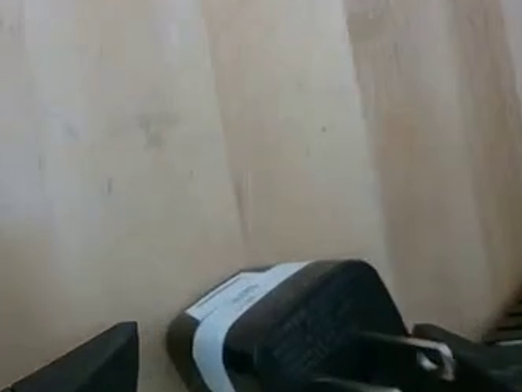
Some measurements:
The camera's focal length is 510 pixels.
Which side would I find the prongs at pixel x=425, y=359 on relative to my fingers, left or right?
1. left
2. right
2
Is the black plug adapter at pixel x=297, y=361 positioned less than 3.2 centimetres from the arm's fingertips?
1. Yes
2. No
1
